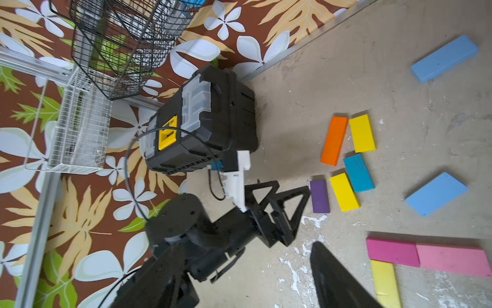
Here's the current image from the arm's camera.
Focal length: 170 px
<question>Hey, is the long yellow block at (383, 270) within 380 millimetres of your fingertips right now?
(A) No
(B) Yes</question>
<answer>B</answer>
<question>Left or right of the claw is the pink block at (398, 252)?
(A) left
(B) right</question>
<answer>B</answer>
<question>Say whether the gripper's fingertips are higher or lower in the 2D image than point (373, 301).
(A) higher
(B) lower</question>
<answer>A</answer>
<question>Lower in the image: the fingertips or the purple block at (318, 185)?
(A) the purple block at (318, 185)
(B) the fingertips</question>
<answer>B</answer>
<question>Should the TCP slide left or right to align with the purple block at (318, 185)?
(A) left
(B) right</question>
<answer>B</answer>
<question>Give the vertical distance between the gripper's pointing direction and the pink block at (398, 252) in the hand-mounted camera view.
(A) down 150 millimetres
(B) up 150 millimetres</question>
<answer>A</answer>
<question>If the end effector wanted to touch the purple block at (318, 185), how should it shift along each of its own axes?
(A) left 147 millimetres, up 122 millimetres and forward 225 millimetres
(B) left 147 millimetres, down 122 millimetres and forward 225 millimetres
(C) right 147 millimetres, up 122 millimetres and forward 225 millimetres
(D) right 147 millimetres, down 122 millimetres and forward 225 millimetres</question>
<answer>D</answer>
